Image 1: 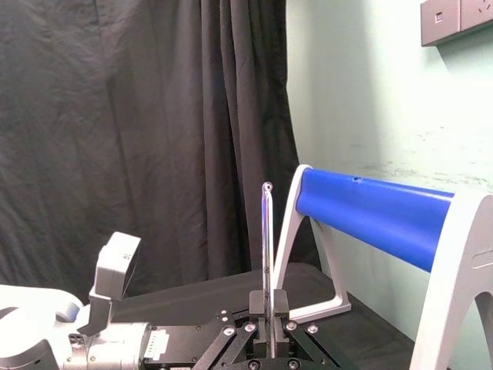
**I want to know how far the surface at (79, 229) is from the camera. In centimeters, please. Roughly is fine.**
121

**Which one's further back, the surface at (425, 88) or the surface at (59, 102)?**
surface at (59, 102)

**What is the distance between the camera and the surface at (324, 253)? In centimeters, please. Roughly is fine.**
110

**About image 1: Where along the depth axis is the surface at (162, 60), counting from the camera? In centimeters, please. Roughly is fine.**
109

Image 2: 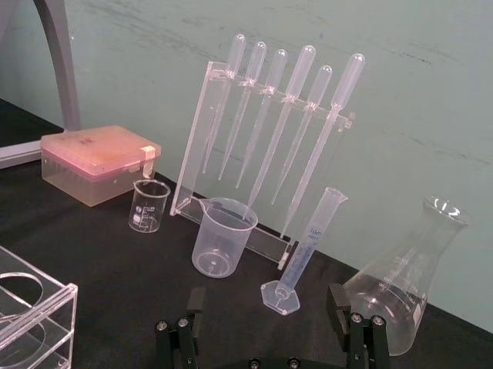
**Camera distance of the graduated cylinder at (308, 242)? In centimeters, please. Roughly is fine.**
27

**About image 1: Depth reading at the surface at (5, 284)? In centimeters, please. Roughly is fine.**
127

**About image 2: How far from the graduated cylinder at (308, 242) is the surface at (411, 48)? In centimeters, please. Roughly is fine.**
44

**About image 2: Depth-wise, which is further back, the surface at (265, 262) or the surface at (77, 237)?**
surface at (265, 262)

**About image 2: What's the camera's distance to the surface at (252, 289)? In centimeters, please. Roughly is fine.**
32

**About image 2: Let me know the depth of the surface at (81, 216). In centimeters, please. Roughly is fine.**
33

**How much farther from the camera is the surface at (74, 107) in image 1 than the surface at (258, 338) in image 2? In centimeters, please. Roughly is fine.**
87

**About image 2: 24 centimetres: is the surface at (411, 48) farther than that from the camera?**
yes

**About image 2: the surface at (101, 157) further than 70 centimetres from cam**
no

